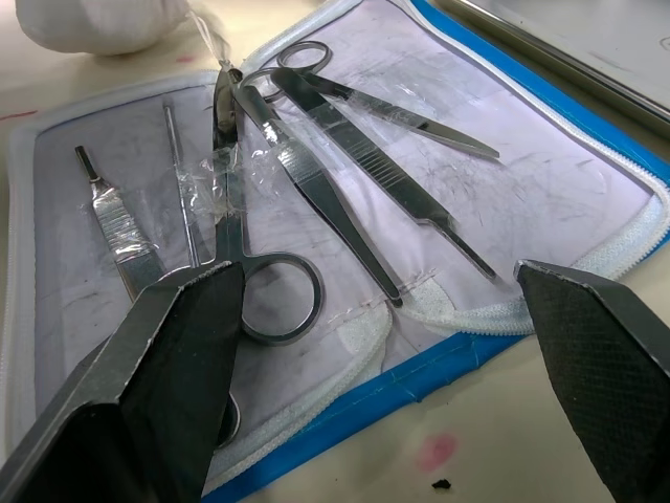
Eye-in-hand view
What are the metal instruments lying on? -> They are lying on the open blue zip case with a pale lining.
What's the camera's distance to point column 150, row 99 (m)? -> roughly 0.168 m
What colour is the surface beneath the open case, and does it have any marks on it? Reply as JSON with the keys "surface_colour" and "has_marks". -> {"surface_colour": "cream", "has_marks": true}
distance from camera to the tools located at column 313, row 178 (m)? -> roughly 0.129 m
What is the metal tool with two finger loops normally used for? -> Cutting things
